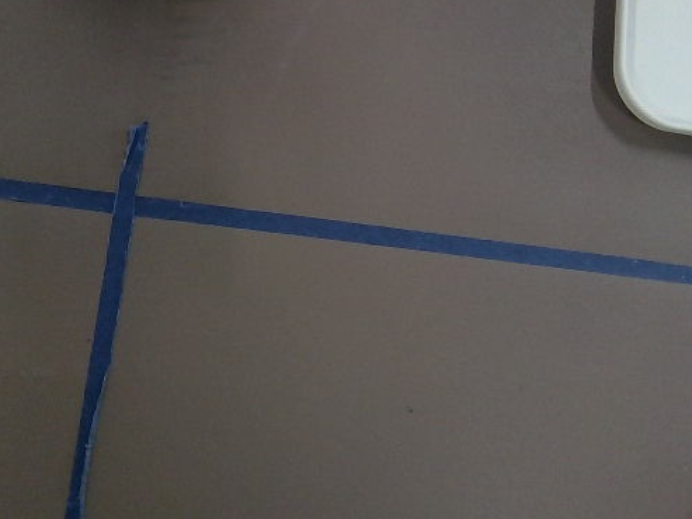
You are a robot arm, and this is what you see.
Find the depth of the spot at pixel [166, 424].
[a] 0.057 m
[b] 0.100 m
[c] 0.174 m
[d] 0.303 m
d
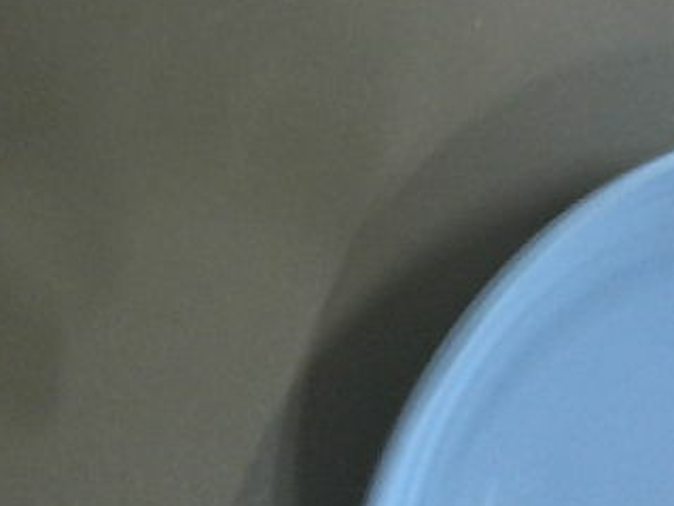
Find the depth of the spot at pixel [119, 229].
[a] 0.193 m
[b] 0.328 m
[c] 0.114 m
a
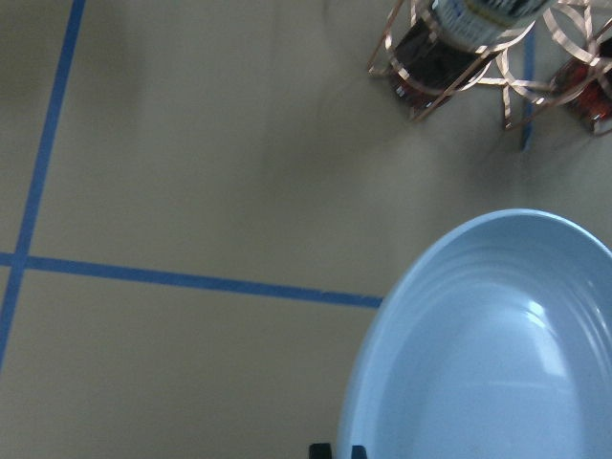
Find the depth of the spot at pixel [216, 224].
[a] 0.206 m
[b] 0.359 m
b
